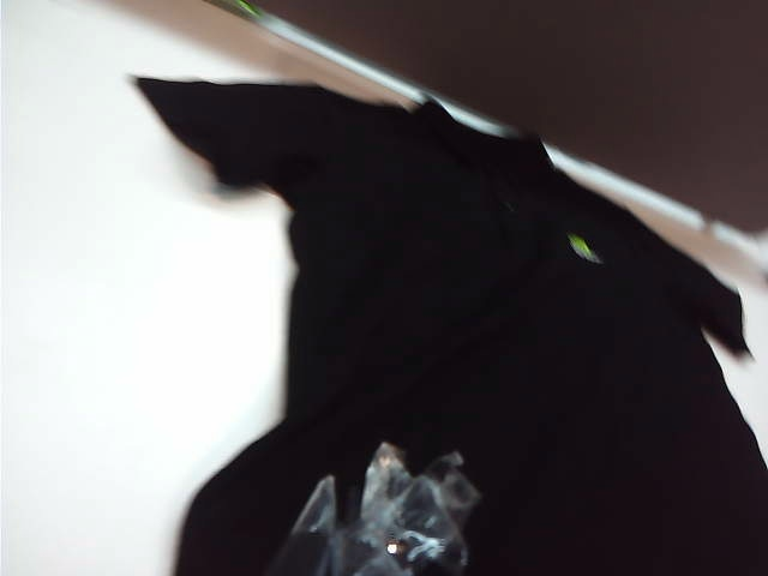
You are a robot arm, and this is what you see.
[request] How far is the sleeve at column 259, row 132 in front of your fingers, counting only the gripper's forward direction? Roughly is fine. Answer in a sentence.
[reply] Projected onto the approach axis, the distance from the fingertips to the sleeve at column 259, row 132 comes to 40 centimetres.
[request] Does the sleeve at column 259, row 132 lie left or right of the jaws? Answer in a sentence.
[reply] The sleeve at column 259, row 132 lies to the gripper's left.
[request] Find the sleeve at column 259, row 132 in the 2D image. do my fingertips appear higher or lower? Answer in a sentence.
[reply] The fingertips are lower in the 2D image.
